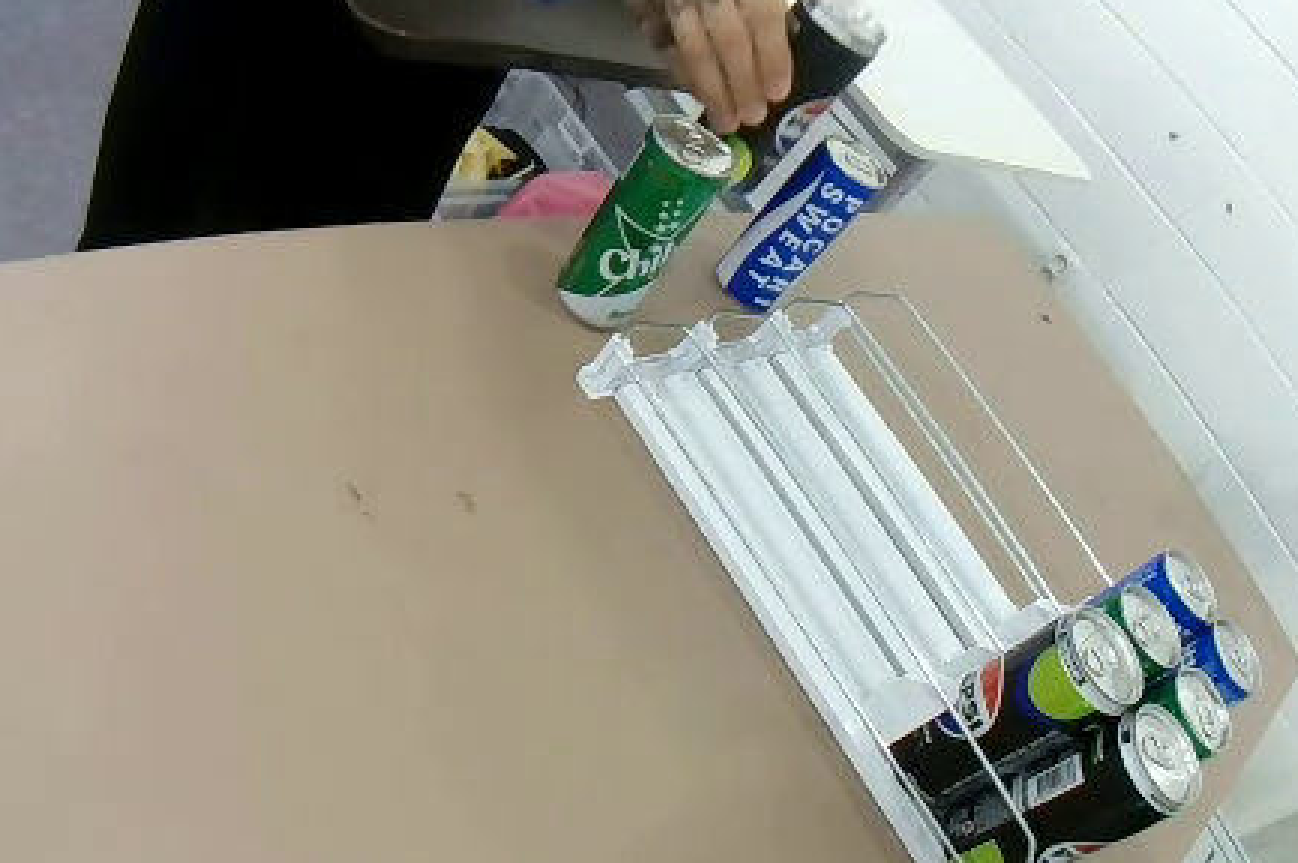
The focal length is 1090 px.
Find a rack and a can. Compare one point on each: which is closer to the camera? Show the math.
Rack: pixel (792, 430), depth ≈ 68.0 cm
Can: pixel (672, 181), depth ≈ 54.9 cm
Compare the depths: 54.9 < 68.0
Closer: can
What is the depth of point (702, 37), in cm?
55.8
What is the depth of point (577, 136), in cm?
215.8
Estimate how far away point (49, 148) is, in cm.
150.8
